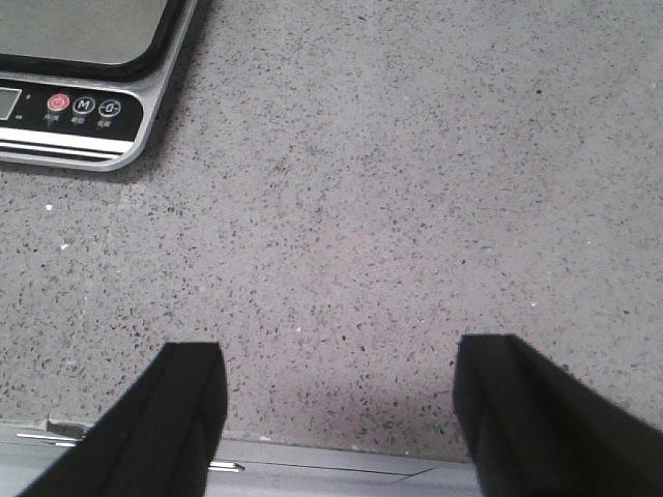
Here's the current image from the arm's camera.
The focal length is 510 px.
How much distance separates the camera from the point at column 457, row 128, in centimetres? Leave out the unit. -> 30.6
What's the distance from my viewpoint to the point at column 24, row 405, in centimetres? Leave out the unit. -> 22.9
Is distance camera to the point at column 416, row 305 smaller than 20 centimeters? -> nope
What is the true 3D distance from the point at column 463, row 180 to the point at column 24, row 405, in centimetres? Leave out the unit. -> 24.5
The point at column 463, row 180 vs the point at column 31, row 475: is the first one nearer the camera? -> nope
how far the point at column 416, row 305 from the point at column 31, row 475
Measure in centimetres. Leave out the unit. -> 18.6
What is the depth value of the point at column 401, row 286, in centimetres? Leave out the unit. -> 25.8
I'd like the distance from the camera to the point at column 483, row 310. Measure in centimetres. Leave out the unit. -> 25.3
